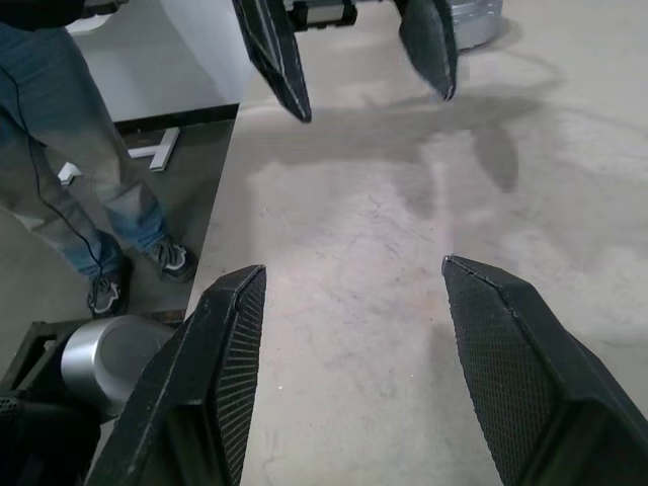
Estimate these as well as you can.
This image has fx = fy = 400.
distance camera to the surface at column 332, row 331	215 mm
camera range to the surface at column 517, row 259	222 mm
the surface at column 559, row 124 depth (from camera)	284 mm
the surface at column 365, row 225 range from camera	258 mm
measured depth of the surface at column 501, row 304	72 mm
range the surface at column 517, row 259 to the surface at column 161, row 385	211 mm
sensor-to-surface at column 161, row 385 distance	61 mm
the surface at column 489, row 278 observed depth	80 mm
